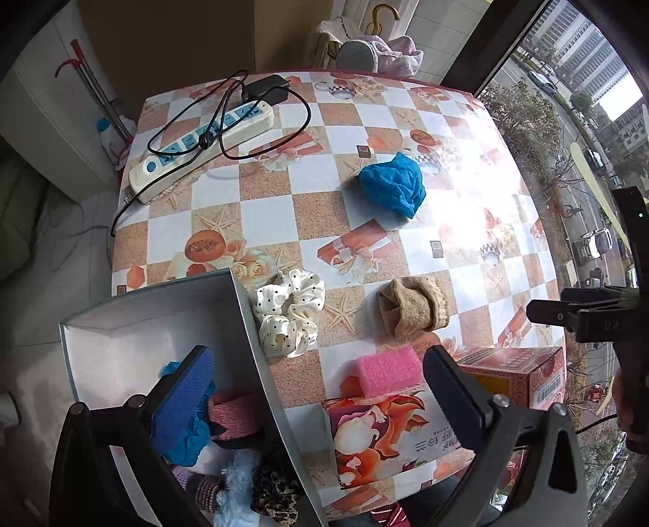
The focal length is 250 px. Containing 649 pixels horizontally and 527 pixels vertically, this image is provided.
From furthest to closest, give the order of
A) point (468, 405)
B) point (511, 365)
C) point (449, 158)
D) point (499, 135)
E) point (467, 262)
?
point (499, 135) → point (449, 158) → point (467, 262) → point (511, 365) → point (468, 405)

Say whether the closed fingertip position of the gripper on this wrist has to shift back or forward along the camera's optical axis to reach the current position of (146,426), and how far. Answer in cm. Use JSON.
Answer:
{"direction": "back", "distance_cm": 7.5}

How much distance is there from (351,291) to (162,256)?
9.41 inches

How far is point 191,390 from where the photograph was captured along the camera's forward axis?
0.087 meters

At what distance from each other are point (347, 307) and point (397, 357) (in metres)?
0.082

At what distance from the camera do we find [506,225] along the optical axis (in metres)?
0.354

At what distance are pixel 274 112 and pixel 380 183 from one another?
0.724ft

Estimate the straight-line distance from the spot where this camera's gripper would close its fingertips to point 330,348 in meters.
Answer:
0.151

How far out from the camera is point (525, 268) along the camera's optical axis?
0.343 m

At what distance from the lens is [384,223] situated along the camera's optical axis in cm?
31.6

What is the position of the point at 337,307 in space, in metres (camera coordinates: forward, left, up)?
(0.285, -0.022, -0.036)

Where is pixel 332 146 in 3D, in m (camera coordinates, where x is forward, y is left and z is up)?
(0.331, -0.020, 0.191)

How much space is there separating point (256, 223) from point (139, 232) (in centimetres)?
16.6

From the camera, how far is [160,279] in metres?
0.262

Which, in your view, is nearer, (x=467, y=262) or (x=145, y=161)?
(x=145, y=161)

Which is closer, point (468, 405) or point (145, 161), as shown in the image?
point (468, 405)

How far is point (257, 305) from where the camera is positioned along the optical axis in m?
0.238

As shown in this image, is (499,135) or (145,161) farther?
(499,135)

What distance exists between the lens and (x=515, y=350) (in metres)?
0.216

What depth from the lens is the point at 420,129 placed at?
14.54 inches

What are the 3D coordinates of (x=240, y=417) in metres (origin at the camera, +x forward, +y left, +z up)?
(0.202, 0.074, -0.134)

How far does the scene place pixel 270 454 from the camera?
0.207 m

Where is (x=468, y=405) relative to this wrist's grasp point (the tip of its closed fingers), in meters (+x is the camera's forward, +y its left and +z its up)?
(-0.064, -0.052, -0.010)

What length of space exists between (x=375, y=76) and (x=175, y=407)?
59.1 centimetres

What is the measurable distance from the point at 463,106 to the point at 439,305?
506 millimetres

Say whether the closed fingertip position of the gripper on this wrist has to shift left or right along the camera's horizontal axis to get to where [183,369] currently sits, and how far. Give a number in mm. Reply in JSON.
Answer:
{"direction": "left", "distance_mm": 55}

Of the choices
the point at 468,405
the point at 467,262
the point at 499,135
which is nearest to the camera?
the point at 468,405
